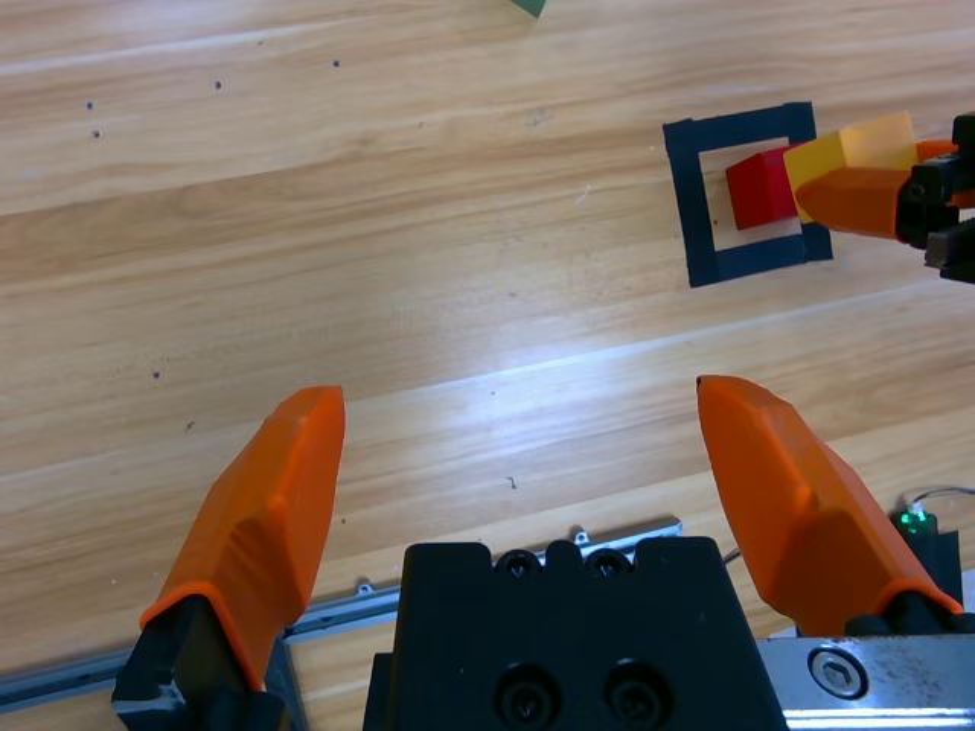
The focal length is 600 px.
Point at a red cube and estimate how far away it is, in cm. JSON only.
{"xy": [759, 189], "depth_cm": 34.6}
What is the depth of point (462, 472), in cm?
36.6
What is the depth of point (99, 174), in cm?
32.9
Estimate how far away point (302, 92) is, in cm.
34.0
